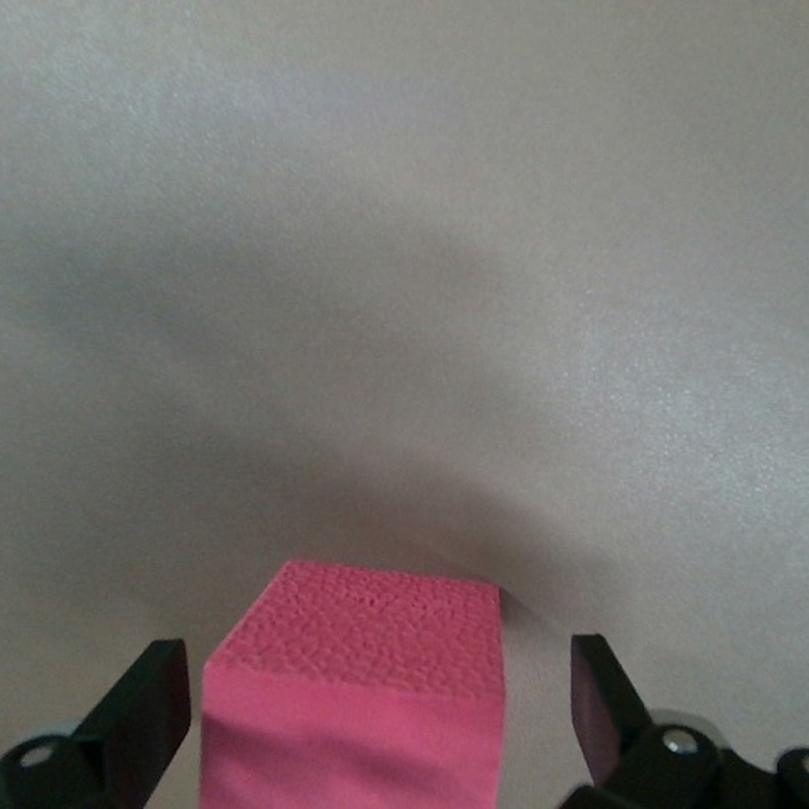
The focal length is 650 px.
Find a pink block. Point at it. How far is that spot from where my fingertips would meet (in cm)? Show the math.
Where the fingertips would meet: at (380, 644), depth ≈ 16.4 cm
Pink block: at (354, 691), depth ≈ 12.4 cm
Ahead = object depth - fingertip depth = 12.4 - 16.4 = -4.0 cm
Right of the fingertips ≈ -0.2 cm
Down from the fingertips ≈ -0.5 cm
Distance = sqrt(ahead^2 + right^2 + down^2) = sqrt((-4.0)^2 + (-0.2)^2 + (-0.5)^2) = 4.0 cm
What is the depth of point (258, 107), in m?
0.169
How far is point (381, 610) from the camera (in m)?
0.155
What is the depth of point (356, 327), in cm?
17.4
